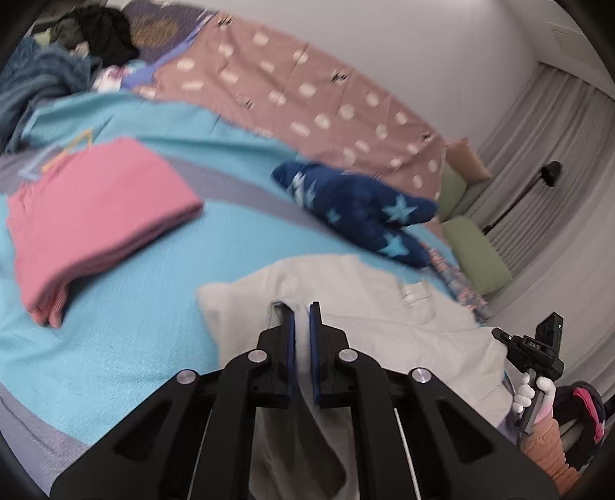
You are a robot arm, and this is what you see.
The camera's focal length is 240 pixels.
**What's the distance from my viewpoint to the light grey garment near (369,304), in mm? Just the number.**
237

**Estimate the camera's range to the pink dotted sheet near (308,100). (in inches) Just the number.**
32.4

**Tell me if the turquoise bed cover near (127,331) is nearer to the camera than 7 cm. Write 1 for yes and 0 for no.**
0

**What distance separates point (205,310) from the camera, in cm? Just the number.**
13.7

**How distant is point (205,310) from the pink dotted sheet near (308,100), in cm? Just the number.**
94.3

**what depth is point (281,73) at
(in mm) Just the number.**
768

